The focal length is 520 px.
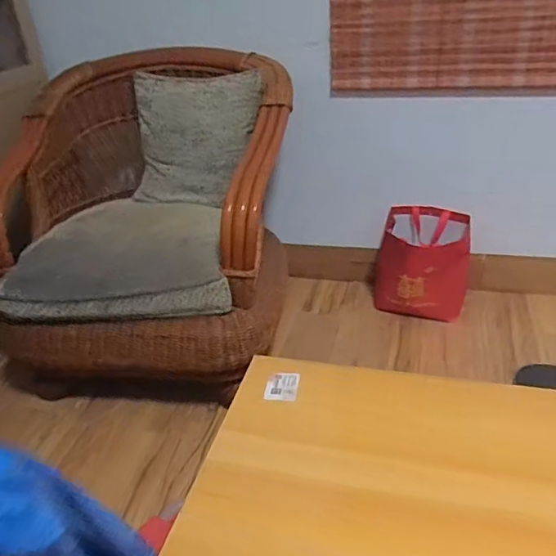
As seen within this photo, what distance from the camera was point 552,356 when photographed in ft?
5.064

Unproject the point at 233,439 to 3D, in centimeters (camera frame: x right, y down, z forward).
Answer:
(-6.3, 22.8, 73.6)

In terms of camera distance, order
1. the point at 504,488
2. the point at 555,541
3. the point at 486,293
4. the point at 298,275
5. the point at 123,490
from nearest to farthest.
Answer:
the point at 555,541 < the point at 504,488 < the point at 123,490 < the point at 486,293 < the point at 298,275

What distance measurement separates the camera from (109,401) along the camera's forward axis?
1.480 meters

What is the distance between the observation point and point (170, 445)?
4.477 ft

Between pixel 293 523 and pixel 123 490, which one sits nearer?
pixel 293 523

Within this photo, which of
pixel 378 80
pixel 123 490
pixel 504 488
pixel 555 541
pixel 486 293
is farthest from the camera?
pixel 486 293

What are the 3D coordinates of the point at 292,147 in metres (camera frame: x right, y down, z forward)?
(0.051, -0.466, 1.866)

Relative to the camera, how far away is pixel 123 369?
4.401ft

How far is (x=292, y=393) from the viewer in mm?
802

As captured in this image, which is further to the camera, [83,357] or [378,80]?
[378,80]

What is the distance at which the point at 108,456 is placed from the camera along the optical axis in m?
1.341

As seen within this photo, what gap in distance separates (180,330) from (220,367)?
0.441 ft

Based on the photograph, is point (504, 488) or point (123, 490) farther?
point (123, 490)

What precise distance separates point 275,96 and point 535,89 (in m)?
0.745

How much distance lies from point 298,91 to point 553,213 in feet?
3.724

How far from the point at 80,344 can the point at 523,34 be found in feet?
4.747

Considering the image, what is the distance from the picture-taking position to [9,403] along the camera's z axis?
1.523 metres

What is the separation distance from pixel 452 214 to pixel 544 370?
0.817m

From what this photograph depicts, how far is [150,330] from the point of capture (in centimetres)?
128.8

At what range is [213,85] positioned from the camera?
5.090 feet

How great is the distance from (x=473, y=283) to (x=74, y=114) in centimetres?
143.1

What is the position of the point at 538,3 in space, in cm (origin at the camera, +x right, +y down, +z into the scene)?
(69.7, -73.5, 139.8)
